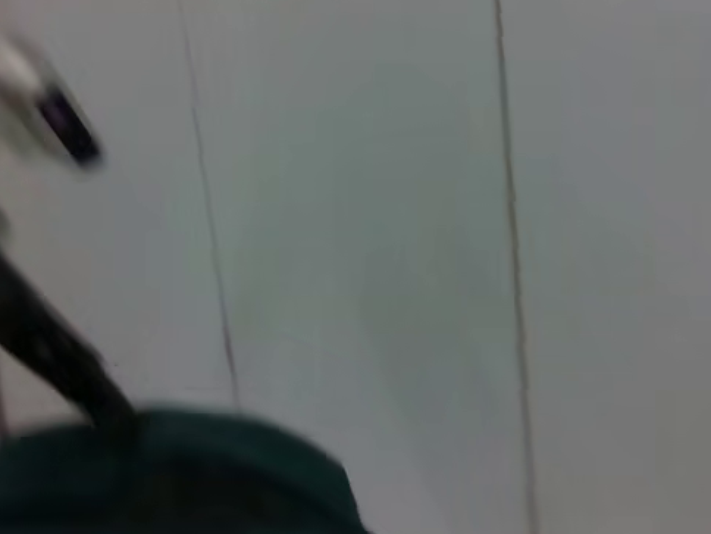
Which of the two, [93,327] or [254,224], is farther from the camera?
[93,327]

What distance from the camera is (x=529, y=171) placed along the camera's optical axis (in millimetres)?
527

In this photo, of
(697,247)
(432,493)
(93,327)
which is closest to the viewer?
(697,247)

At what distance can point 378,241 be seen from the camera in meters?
0.65

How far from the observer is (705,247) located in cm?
45.3

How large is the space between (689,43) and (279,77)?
0.34 metres

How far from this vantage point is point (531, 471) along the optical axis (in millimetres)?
577

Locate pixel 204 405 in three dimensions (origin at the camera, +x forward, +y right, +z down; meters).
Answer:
(0.898, -0.151, 0.139)

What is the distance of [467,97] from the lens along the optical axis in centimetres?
55.1

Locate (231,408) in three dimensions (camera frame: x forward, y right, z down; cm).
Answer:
(85.9, -11.9, 13.6)

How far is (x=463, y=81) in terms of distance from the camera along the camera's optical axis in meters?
0.55

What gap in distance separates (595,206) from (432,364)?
0.18m

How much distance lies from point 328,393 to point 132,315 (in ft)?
1.08

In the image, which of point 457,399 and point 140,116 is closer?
point 457,399

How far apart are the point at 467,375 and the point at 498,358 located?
0.04 metres

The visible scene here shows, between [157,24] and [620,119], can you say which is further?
[157,24]

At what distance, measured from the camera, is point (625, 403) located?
1.666ft

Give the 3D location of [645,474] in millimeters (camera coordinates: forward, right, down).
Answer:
(508, 167, 119)

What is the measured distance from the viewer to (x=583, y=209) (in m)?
0.50

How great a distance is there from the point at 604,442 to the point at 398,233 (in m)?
0.20

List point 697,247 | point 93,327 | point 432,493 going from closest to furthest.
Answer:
point 697,247
point 432,493
point 93,327

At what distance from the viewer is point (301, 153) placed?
69.3cm
